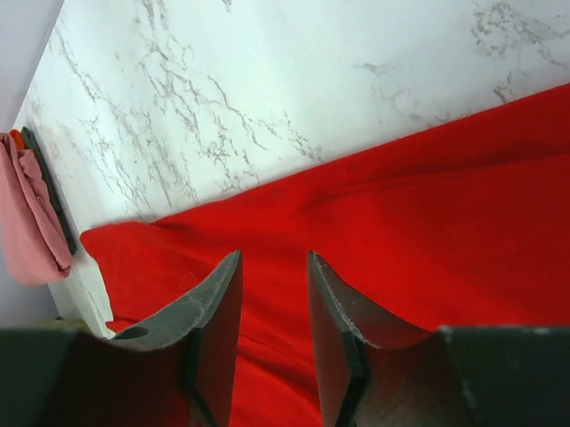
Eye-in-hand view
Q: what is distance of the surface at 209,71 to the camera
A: Roughly 25.0 centimetres.
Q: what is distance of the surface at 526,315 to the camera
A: Roughly 15.3 centimetres.
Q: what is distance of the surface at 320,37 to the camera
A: Roughly 18.9 centimetres.
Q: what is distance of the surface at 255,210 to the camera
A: Roughly 24.6 centimetres.
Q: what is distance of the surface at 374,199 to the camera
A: Roughly 18.6 centimetres.
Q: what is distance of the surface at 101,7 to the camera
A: Roughly 32.0 centimetres.
